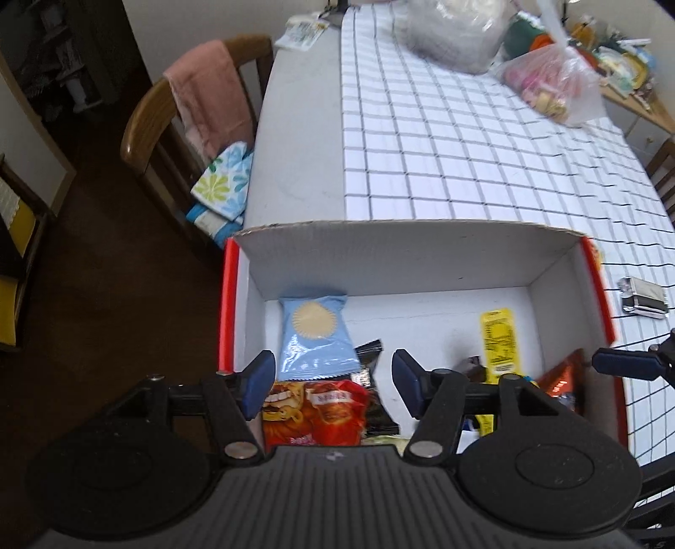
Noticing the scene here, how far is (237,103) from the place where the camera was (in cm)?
58.0

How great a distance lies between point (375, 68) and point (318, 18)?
292 mm

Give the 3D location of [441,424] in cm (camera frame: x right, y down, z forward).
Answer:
(2.7, 3.6, 7.1)

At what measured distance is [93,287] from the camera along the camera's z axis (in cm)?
107.2

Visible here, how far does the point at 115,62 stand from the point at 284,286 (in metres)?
2.64

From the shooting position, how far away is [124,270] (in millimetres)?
1105

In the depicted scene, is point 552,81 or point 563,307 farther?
point 552,81

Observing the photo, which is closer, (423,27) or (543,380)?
(543,380)

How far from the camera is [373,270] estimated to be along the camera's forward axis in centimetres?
24.7

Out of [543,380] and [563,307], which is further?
[563,307]

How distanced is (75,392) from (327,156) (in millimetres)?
1292

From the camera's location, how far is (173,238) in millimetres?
1167

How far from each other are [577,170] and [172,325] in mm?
1212

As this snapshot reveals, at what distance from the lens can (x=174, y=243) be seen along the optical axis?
3.794ft

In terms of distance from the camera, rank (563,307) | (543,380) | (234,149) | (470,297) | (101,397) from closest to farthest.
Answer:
1. (543,380)
2. (563,307)
3. (470,297)
4. (234,149)
5. (101,397)

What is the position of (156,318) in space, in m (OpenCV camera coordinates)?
(-0.652, 0.138, 1.025)

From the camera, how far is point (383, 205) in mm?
333

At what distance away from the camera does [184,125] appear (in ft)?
1.71

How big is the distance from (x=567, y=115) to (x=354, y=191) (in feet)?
1.57

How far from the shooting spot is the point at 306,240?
8.09 inches

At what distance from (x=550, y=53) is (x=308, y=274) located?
579 millimetres

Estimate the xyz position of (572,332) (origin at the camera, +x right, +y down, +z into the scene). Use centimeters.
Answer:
(20.8, 4.5, 21.4)

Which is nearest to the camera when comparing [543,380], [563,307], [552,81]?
[543,380]
